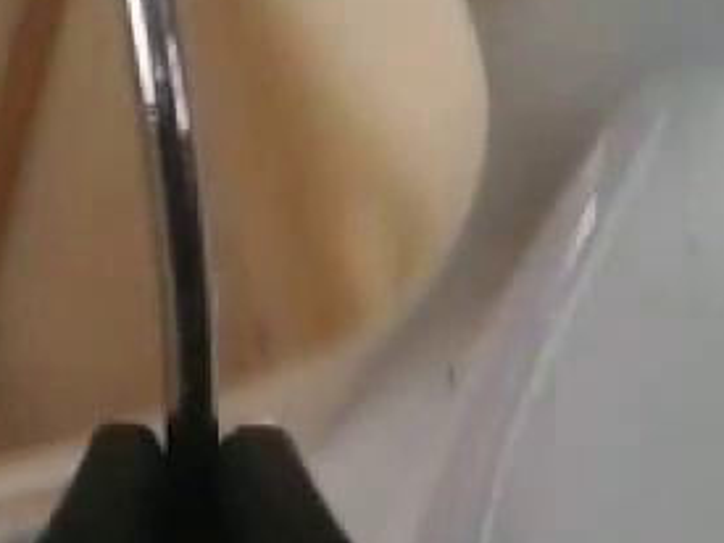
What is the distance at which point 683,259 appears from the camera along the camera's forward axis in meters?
0.410

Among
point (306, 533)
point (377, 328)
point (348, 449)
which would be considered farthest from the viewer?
point (348, 449)

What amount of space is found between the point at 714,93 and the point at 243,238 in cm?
16.9

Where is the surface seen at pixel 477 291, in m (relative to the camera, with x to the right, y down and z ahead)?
(0.034, 0.006, 0.396)

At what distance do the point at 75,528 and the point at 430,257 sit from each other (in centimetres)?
14.1

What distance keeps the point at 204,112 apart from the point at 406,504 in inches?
4.96

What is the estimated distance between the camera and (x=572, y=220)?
16.14 inches

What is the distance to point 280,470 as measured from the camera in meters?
0.107

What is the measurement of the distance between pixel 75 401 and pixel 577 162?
175mm

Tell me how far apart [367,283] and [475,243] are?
0.128m

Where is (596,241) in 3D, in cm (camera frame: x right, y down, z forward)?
(7.0, -1.0, 40.8)

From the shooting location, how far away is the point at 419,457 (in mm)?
372

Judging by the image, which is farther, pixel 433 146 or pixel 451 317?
pixel 451 317

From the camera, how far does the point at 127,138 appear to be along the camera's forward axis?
382 mm

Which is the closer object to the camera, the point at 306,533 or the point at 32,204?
the point at 306,533

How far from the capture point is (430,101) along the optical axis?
24.5 cm

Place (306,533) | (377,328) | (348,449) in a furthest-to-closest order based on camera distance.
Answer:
(348,449)
(377,328)
(306,533)

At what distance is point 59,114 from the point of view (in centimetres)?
38.2

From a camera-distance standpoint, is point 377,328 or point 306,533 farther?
point 377,328

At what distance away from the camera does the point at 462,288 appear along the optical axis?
0.395 metres

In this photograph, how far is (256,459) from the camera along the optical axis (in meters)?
0.109

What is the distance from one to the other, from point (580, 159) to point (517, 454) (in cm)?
9.9

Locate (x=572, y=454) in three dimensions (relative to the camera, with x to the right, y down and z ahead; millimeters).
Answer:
(57, 50, 379)
